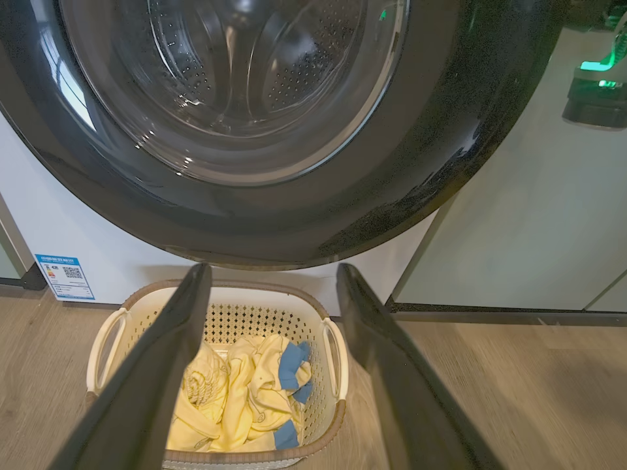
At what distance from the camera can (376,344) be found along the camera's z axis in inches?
2.92

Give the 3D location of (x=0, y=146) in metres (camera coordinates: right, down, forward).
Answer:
(-0.371, -0.105, 0.326)

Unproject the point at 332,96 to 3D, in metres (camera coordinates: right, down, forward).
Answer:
(0.019, -0.146, 0.340)

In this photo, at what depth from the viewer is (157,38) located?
30.2 cm

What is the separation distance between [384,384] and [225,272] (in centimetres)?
45.7

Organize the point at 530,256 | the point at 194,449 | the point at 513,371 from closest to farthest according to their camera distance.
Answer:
the point at 194,449, the point at 530,256, the point at 513,371

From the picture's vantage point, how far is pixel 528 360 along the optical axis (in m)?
0.68

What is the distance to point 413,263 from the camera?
535mm

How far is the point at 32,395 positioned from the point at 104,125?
43.1 centimetres

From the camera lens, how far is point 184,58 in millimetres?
318

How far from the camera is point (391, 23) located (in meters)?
0.28

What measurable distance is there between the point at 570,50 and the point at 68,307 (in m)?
0.82

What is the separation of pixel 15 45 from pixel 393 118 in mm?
364

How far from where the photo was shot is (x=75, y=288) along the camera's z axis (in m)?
0.50

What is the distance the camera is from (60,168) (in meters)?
0.32

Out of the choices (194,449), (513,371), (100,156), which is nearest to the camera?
(100,156)

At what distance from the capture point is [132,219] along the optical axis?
1.226ft

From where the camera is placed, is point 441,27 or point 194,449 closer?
point 441,27

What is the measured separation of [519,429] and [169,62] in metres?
0.74

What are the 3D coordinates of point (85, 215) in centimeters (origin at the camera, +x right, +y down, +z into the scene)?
(-31.2, -2.6, 40.5)

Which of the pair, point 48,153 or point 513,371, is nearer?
point 48,153

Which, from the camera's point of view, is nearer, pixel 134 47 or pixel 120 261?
pixel 134 47

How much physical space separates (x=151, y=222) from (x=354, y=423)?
424 millimetres
